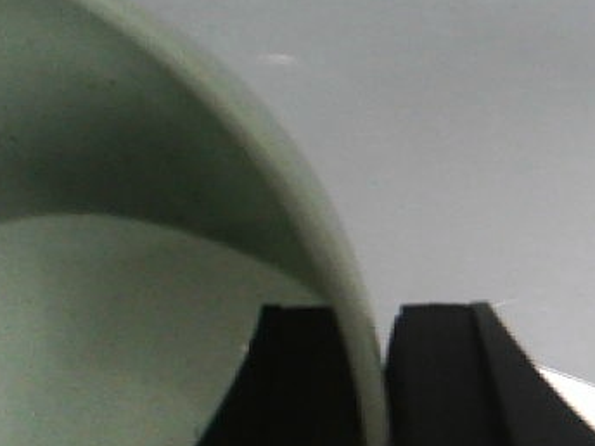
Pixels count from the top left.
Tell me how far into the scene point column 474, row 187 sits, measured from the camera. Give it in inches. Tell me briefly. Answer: Somewhere near 8.8 inches.
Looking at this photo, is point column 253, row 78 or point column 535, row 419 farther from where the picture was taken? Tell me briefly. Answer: Point column 253, row 78, I'd say.
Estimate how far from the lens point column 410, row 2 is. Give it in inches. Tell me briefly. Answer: Maybe 8.6 inches.
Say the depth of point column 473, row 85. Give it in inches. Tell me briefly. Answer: 8.7 inches, roughly.
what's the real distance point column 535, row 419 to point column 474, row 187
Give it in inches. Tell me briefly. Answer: About 5.6 inches.
